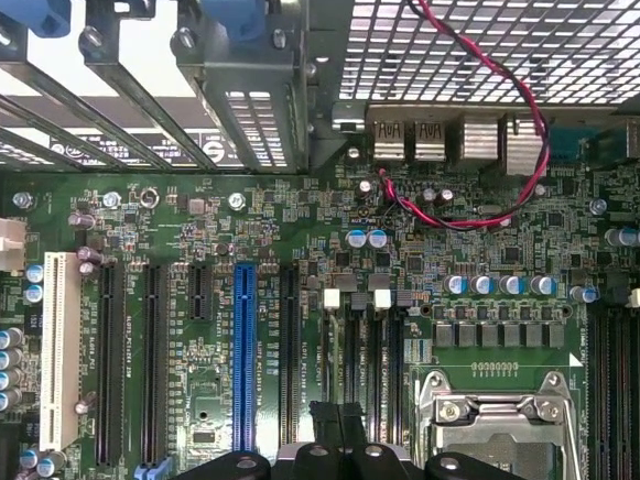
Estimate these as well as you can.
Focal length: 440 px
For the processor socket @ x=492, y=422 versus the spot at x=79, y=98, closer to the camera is the spot at x=79, y=98.
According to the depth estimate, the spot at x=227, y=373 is twenty centimetres from the camera.
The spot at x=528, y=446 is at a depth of twenty centimetres.
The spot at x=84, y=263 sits nineteen centimetres from the camera.
